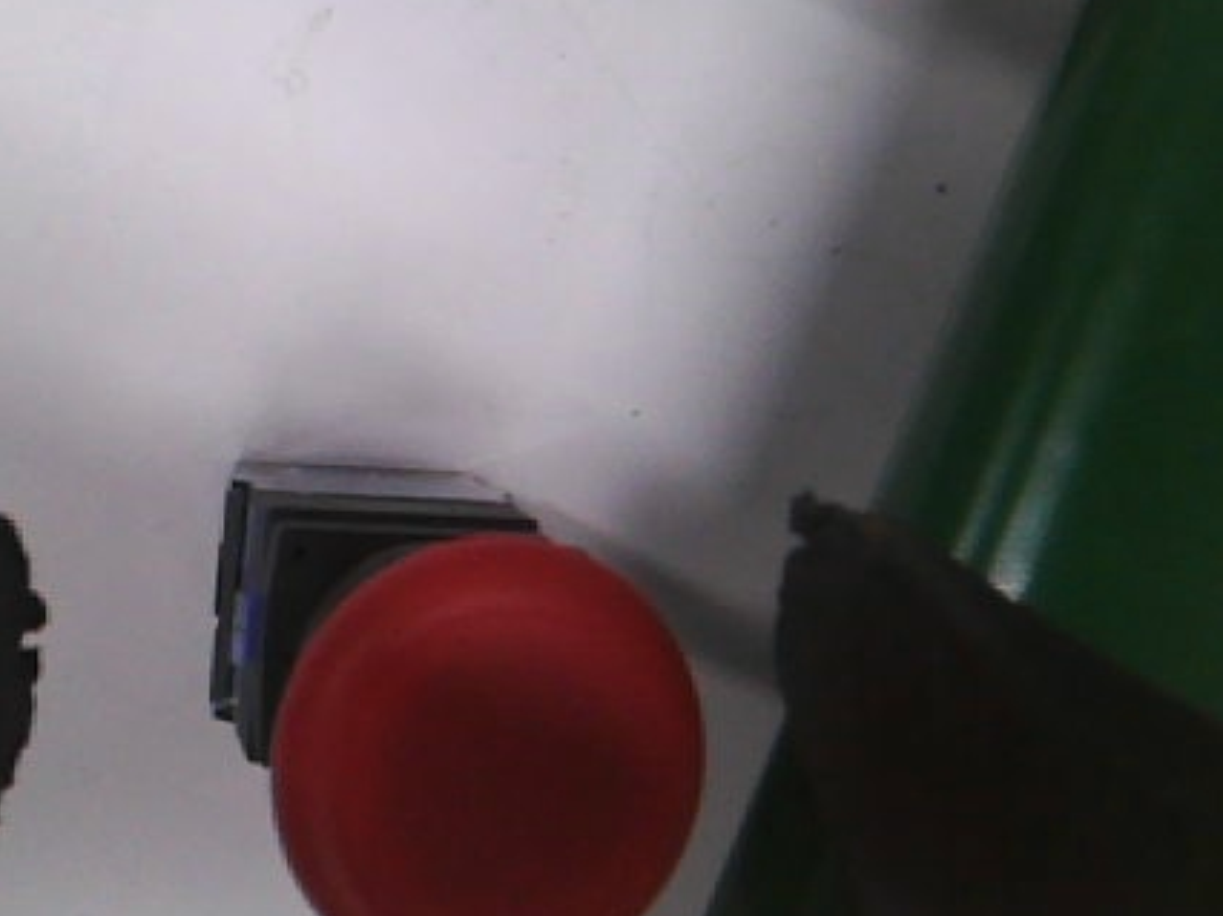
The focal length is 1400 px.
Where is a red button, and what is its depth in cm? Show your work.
Pixel: (492, 739)
Edge pixels: (274, 762), (701, 762)
Size in pixels = 701 - 274 = 427 px
Real size ≈ 3.8 cm
Distance from the camera = focal length · real size / size in pixels = 1400 · 3.8 / 427 = 12.5 cm
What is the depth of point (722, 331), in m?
0.206
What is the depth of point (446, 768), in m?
0.119
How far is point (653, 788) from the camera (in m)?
0.123
